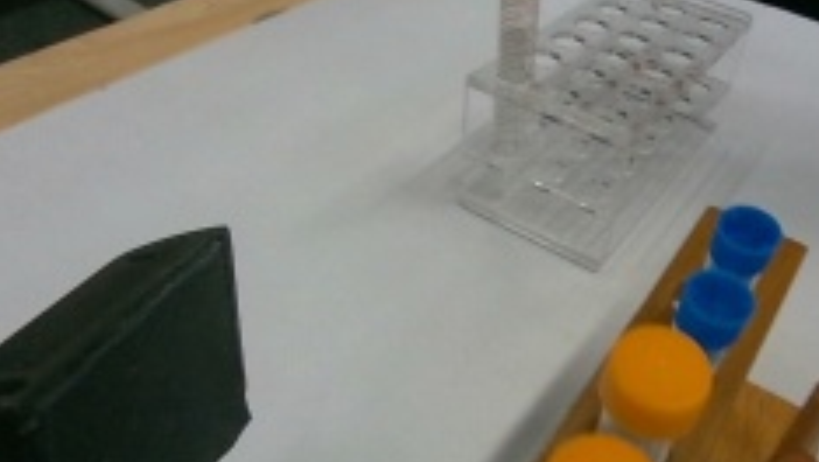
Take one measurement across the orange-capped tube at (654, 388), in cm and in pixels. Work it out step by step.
Real size ≈ 1.9 cm
Edges: (611, 361), (697, 415)
Size in pixels = sqrt((697 - 611)^2 + (415 - 361)^2) = 102 px
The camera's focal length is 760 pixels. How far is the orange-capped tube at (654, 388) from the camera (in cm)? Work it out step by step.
Distance from the camera = focal length * real size / size in pixels = 760 * 1.9 / 102 = 14.2 cm
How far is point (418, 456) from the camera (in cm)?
27.2
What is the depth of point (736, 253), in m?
0.187
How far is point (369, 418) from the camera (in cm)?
28.2
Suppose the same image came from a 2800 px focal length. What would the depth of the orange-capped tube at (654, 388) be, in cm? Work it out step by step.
Distance from the camera = focal length * real size / size in pixels = 2800 * 1.9 / 102 = 52.2 cm
